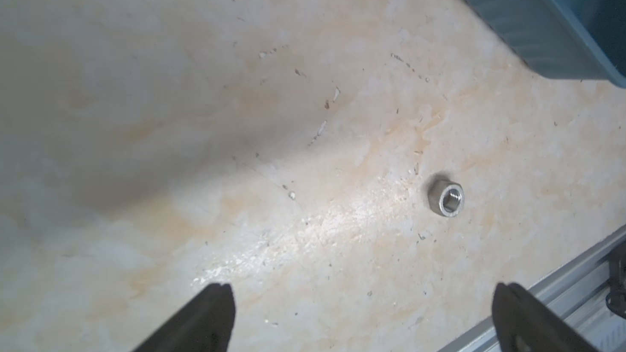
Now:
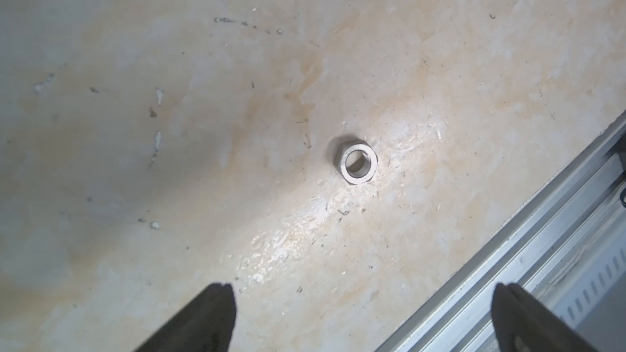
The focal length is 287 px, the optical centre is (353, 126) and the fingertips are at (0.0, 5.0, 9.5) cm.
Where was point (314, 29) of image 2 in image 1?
[448, 87]
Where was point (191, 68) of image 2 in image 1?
[364, 82]
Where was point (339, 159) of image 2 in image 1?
[438, 191]
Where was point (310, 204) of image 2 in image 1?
[401, 220]
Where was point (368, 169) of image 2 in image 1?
[456, 208]
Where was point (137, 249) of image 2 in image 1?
[272, 210]
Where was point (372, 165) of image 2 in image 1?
[459, 206]
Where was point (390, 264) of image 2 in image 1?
[438, 296]
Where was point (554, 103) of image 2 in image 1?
[577, 204]
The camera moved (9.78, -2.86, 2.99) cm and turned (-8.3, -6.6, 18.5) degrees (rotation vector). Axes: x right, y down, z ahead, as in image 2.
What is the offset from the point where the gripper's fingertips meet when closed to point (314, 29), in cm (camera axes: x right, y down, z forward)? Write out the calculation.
In image 1: (448, 87)
Lens distortion: small
Without the rotation = (448, 87) rotated by (8.3, 6.6, -18.5) degrees = (464, 5)
Shift in x = 464 - 314 = 150 px
Pixels from centre = 464 - 353 = 111 px
Depth = (focal length · move right - pixels from centre · move ahead) / shift = (287 · 9.78 - 111 · 2.99) / 150 = (2806.86 - 331.89) / 150 = 2474.97 / 150 = 16.5 cm
Right of the camera ≈ -2.3 cm
Down from the camera ≈ -5.2 cm
Offset = (right, down, depth) - fingertips = (-2.3, -5.2, 16.5) - (0.0, 5.0, 9.5) = (-2.3, -10.2, 7.0) cm
Would closing now pinch that exact spot? no
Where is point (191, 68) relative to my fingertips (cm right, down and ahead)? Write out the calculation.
In image 1: (364, 82)
Lens distortion: small
Without the rotation = (364, 82) rotated by (8.3, 6.6, -18.5) degrees = (376, 32)
Shift in x = 376 - 191 = 185 px
Pixels from centre = 376 - 353 = 23 px
Depth = (focal length · move right - pixels from centre · move ahead) / shift = (287 · 9.78 - 23 · 2.99) / 185 = (2806.86 - 68.77) / 185 = 2738.09 / 185 = 14.8 cm
Right of the camera ≈ -8.4 cm
Down from the camera ≈ -2.8 cm
Offset = (right, down, depth) - fingertips = (-8.4, -2.8, 14.8) - (0.0, 5.0, 9.5) = (-8.4, -7.8, 5.3) cm
Would closing now pinch that exact spot? no
